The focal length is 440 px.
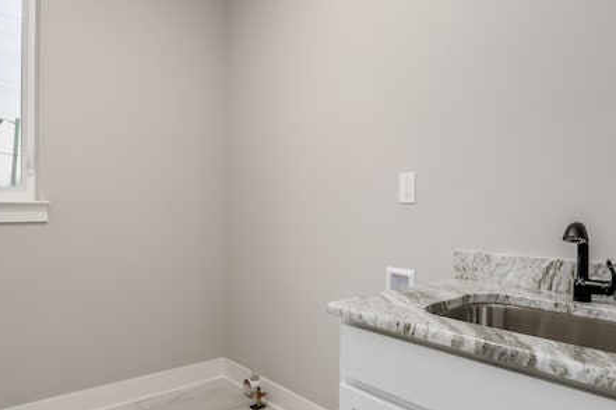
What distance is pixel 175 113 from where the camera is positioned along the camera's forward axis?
2698 millimetres

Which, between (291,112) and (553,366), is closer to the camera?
(553,366)

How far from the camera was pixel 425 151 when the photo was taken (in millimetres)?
1729

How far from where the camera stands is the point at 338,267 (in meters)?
2.10

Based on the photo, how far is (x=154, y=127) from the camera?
8.57 feet

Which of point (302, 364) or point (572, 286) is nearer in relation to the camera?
point (572, 286)

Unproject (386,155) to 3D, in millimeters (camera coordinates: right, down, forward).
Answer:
(334, -209, 1872)

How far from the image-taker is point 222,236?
291 centimetres

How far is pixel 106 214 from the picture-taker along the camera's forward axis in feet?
8.04

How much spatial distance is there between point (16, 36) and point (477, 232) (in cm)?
239

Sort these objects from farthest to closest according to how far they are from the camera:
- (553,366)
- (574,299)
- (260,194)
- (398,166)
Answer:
(260,194), (398,166), (574,299), (553,366)

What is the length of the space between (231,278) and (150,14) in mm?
1659

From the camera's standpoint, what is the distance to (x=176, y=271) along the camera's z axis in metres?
2.70

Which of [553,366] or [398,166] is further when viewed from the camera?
[398,166]

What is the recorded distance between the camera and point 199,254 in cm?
280

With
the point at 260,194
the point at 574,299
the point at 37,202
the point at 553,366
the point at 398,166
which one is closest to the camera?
the point at 553,366

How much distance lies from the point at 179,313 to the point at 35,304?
0.77 meters

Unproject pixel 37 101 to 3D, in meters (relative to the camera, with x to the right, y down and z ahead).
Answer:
(-1.36, -0.52, 2.26)

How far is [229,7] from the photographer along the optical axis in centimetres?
291

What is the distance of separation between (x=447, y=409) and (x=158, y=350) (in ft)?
7.00

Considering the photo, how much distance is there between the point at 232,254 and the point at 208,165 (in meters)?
0.60

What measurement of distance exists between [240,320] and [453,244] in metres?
1.61

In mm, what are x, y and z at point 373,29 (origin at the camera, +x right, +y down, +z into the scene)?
(288, -763, 1939)
